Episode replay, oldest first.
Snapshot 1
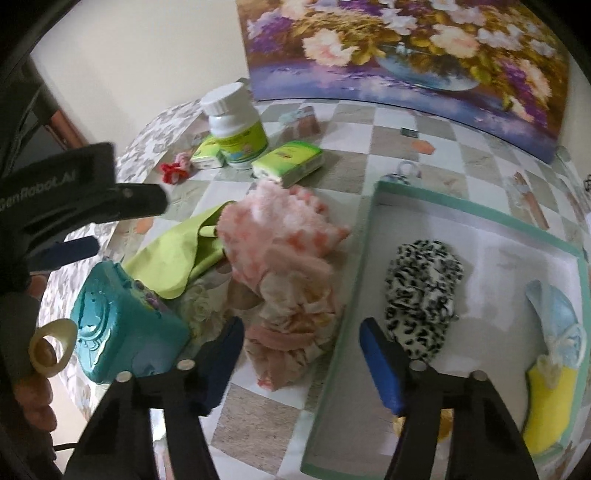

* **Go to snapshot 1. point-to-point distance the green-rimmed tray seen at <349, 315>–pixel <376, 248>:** 6 cm.
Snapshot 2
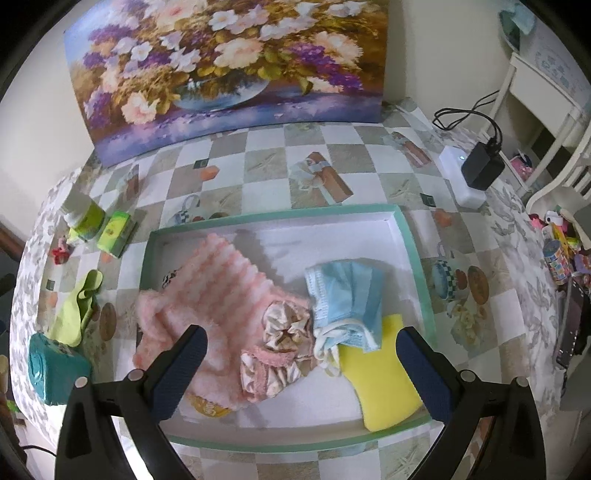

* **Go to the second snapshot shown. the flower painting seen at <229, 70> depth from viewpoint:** 26 cm.
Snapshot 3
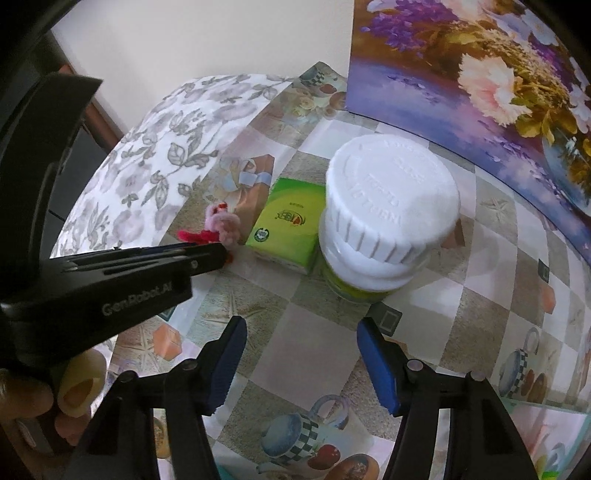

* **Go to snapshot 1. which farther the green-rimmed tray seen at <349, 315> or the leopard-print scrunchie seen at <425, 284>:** The green-rimmed tray.
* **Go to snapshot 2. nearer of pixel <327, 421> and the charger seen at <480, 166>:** Pixel <327, 421>.
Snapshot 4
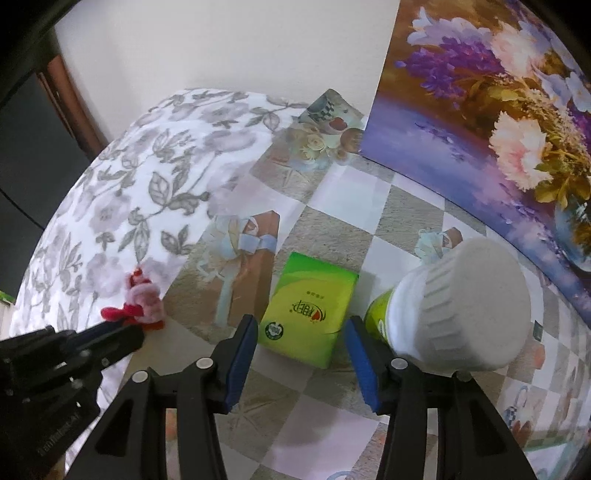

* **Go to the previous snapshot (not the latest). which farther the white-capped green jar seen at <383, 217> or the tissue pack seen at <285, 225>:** The tissue pack.
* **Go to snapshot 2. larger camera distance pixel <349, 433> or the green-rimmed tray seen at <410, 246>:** The green-rimmed tray seen at <410, 246>.
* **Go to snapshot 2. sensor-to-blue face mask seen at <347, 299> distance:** 18 cm.
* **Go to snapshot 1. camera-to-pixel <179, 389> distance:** 6 cm.
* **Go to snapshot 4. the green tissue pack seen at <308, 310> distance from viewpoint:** 13 cm.
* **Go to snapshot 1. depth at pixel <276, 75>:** 30 cm.
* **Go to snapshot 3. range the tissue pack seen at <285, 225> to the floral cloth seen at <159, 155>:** 23 cm.
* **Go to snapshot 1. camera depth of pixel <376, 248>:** 18 cm.
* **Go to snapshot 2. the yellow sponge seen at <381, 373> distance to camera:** 17 cm.
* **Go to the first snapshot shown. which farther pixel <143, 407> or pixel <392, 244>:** Pixel <392, 244>.
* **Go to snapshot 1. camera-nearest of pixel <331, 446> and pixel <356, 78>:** Pixel <331, 446>.
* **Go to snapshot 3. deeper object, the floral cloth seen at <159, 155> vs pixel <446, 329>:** The floral cloth seen at <159, 155>.
